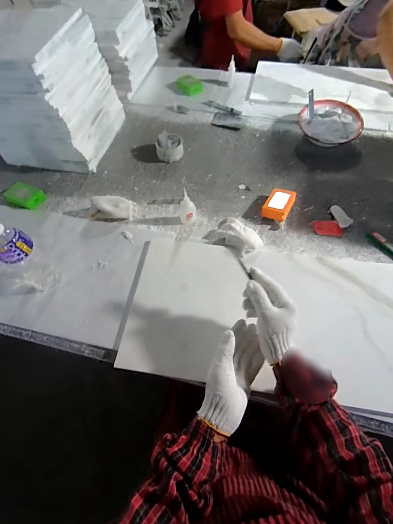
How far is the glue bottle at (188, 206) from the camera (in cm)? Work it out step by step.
Endpoints: (185, 189), (185, 225)
True span ~ 9.1 cm
Span in the image = 225 - 189 = 36 px
Focal length ~ 260 px
Distance = focal length * true span / span in the image = 260 * 9.1 / 36 = 65.7 cm
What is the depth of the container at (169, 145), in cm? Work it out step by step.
Endpoints: (169, 132), (169, 163)
True span ~ 9.8 cm
Span in the image = 163 - 132 = 31 px
Distance = focal length * true span / span in the image = 260 * 9.8 / 31 = 82.2 cm
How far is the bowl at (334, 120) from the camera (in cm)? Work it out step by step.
Endpoints: (298, 122), (364, 122)
True span ~ 21.4 cm
Span in the image = 364 - 298 = 66 px
Distance = focal length * true span / span in the image = 260 * 21.4 / 66 = 84.3 cm
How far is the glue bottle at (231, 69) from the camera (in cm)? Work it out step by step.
Endpoints: (231, 56), (231, 87)
True span ~ 12.3 cm
Span in the image = 87 - 56 = 31 px
Distance = focal length * true span / span in the image = 260 * 12.3 / 31 = 103.2 cm
